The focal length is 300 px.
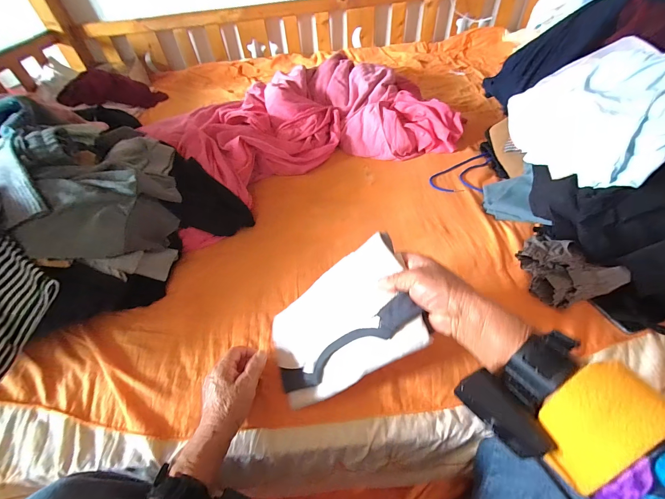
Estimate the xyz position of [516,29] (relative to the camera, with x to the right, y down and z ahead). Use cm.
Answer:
(83.9, -100.8, 137.8)

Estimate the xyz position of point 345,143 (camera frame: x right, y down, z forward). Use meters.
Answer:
(0.036, -0.297, 0.844)

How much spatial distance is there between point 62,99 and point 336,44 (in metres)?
1.081

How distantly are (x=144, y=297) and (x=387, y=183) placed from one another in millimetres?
571

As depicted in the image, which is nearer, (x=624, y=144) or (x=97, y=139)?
(x=624, y=144)

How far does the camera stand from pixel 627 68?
0.494 meters

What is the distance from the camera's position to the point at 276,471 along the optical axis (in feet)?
1.364

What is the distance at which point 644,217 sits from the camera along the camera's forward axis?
1.603 ft

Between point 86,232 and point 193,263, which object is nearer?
point 86,232

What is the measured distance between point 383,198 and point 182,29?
125.7 centimetres

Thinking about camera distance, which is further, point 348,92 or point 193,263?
point 348,92

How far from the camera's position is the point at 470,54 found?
4.455ft

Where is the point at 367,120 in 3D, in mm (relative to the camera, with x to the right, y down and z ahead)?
(97, -355, 830)

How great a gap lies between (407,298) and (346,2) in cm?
141.5

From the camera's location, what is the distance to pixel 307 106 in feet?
2.762

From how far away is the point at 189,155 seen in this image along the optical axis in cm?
72.7

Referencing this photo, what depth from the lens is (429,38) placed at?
1.400 metres

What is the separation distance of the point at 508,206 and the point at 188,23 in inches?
58.10

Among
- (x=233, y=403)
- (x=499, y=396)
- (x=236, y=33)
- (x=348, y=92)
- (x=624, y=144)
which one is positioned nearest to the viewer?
(x=499, y=396)

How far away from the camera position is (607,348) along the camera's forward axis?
43.8 cm

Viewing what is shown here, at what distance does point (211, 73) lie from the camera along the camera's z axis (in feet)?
4.420

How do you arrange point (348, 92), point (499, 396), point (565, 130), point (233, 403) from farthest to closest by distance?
point (348, 92)
point (565, 130)
point (233, 403)
point (499, 396)

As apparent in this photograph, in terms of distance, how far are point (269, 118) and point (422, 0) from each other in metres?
0.998
